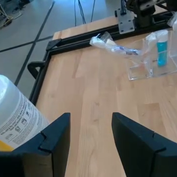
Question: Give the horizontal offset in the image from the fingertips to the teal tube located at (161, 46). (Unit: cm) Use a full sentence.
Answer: Lining my fingers up with the teal tube located at (161, 46) takes a sideways move of 19.1 cm to the right.

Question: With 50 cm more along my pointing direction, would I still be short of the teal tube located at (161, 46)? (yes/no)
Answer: No.

